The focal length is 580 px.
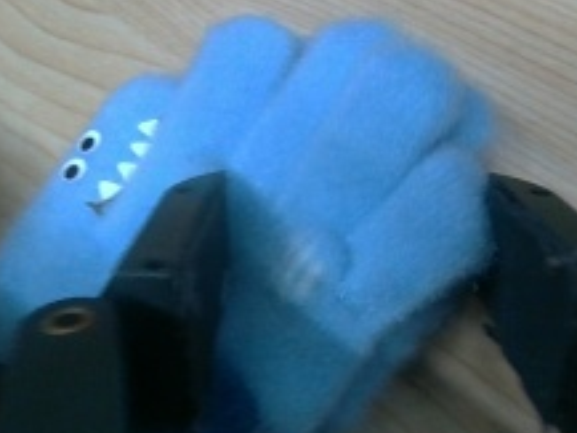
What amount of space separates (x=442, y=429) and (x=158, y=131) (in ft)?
0.235

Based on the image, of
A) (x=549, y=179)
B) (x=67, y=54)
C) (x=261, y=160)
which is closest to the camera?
(x=261, y=160)

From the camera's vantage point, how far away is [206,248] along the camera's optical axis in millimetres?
78

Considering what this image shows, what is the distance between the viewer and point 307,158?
0.094 meters

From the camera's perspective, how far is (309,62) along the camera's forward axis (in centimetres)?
9.4

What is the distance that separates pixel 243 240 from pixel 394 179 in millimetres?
24

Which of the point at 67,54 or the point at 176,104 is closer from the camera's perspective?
the point at 176,104

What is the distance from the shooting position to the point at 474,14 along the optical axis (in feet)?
0.426

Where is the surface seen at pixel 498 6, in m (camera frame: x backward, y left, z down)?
(-0.129, -0.048, -0.048)

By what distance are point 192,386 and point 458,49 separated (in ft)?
0.311

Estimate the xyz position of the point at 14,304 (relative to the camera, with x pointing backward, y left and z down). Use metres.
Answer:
(-0.099, 0.046, 0.015)

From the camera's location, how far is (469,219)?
8.4 cm

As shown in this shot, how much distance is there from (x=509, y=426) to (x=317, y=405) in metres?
0.035

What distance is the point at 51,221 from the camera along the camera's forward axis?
102 millimetres

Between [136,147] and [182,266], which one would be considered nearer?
[182,266]

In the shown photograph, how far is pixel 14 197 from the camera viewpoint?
134mm

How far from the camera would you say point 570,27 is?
0.408ft

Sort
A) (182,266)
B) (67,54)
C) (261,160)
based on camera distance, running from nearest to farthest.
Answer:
(182,266), (261,160), (67,54)

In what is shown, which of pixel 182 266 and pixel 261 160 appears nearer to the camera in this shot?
pixel 182 266

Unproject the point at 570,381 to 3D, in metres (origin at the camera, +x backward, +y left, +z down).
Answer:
(-0.070, -0.034, 0.020)

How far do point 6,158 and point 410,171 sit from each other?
10.2 centimetres

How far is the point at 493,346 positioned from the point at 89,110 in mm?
105

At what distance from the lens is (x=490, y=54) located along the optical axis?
0.412ft
